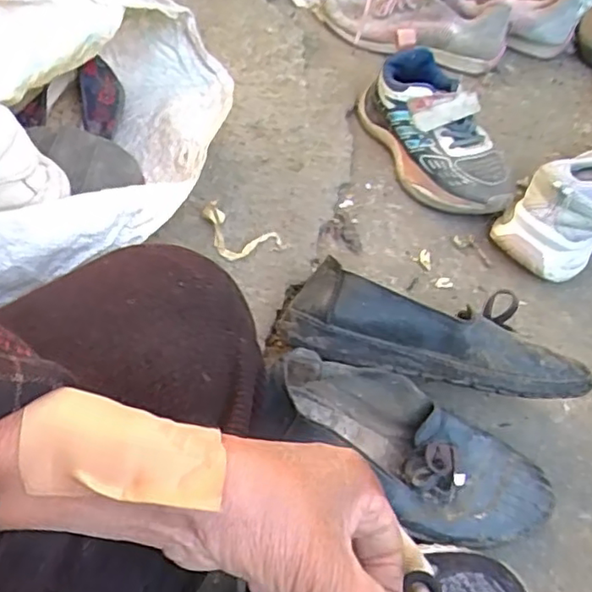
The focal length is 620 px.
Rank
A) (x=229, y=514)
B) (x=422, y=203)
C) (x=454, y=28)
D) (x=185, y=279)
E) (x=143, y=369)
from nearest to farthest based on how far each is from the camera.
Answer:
(x=229, y=514) → (x=143, y=369) → (x=185, y=279) → (x=422, y=203) → (x=454, y=28)

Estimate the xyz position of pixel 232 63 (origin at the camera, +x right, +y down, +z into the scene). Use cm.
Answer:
(-7.2, -26.5, 70.3)

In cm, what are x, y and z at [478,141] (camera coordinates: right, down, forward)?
(18.0, -15.2, 61.0)

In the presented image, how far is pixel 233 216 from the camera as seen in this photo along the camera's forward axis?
22.49 inches

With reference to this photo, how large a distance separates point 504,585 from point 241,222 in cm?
35.9

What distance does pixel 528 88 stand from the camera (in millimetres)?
772

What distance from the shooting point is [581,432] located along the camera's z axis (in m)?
0.49

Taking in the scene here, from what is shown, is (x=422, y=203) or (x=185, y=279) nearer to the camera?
(x=185, y=279)

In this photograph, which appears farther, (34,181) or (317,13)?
(317,13)

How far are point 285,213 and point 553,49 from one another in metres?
0.48

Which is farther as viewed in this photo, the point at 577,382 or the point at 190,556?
the point at 577,382

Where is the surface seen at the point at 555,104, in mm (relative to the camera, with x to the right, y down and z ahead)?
(316, -234, 756)

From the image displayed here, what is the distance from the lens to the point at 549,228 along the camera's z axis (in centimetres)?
54.9

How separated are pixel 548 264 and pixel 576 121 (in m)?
0.28

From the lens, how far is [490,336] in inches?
17.03

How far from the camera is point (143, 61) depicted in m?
0.61

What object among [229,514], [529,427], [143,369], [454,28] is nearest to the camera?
[229,514]

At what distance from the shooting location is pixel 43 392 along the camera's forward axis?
216 millimetres

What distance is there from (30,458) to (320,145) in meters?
0.51

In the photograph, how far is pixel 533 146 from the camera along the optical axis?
712 mm

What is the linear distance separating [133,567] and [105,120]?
41.8 centimetres

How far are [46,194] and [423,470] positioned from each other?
0.32 metres

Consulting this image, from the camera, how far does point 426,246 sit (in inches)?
23.54
